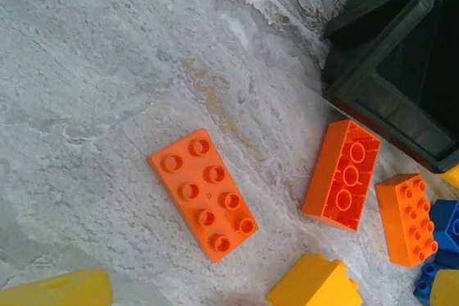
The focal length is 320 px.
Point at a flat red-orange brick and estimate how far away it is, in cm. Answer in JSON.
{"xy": [205, 193], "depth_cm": 16.5}
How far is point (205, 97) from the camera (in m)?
0.176
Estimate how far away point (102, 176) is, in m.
0.149
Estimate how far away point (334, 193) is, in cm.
19.5
